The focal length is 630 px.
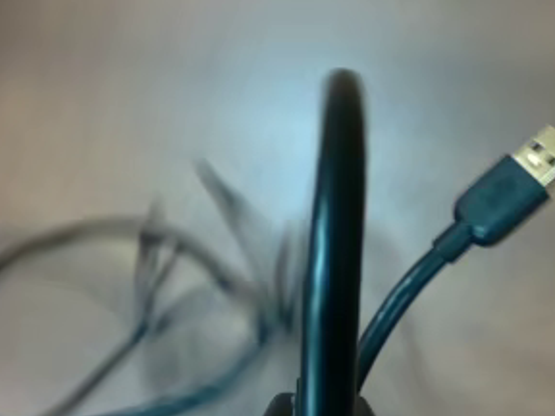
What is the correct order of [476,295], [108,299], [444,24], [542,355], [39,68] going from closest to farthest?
[542,355] → [476,295] → [444,24] → [108,299] → [39,68]

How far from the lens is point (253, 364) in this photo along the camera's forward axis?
0.39m

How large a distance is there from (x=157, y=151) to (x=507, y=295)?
0.906ft

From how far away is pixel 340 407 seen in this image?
7.3 centimetres

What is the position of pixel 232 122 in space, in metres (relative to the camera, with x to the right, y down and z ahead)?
(-0.030, -0.060, 0.438)

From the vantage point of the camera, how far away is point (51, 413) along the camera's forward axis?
47.6cm

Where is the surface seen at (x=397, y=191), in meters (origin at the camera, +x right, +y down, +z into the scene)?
(0.070, -0.009, 0.357)

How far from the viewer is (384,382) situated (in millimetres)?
338

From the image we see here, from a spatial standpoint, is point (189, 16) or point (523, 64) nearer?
point (523, 64)

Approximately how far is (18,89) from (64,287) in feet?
0.68

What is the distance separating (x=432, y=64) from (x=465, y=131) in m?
0.05

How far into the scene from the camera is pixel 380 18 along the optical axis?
38.9 cm

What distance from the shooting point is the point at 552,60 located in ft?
1.06

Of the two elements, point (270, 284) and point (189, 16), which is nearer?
point (270, 284)

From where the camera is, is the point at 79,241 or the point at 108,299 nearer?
the point at 108,299

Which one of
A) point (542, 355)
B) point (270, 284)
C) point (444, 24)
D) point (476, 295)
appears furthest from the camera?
point (270, 284)

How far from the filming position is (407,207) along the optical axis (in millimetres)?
352

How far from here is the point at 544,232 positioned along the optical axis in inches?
12.12

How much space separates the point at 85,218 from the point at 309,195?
20.2 cm

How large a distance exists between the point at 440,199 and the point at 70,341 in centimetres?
30.0

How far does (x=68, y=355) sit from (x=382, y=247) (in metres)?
0.26

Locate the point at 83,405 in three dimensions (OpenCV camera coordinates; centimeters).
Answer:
(-13.7, 14.1, 45.9)

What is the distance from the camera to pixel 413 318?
336 mm
